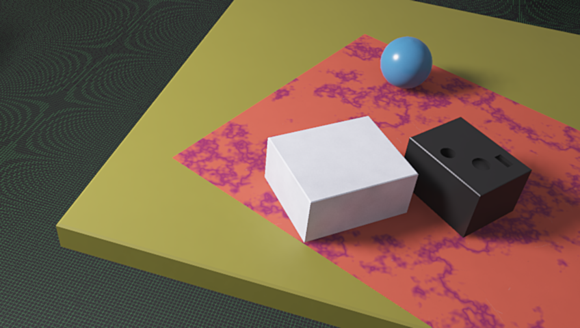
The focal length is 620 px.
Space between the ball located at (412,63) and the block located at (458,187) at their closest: 9.9cm
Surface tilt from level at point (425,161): 90 degrees
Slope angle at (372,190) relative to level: 89 degrees
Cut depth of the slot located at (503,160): 0.3cm
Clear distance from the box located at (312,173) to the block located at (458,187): 1.7cm
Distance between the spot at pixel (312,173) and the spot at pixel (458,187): 12.3cm
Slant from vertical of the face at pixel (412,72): 12 degrees
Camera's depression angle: 41 degrees
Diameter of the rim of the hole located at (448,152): 1.4cm
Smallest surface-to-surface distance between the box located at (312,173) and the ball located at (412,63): 11.2cm
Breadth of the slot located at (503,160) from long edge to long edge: 0.8cm
